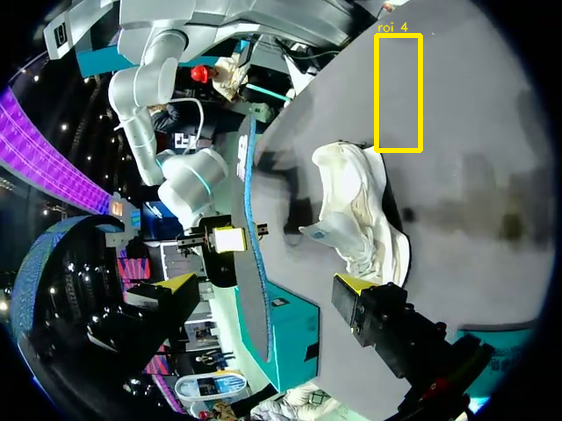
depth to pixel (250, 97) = 1743 mm
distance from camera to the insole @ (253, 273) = 155 mm
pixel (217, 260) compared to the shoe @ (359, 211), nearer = The shoe @ (359, 211)
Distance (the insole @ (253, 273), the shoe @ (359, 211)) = 155 mm
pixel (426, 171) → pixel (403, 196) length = 61 mm
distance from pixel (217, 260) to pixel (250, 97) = 1974 mm
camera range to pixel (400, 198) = 257 mm
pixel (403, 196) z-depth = 252 mm
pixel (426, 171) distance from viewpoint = 208 mm
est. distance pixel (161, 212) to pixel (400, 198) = 6847 mm
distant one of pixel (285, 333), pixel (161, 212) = Pixel (161, 212)
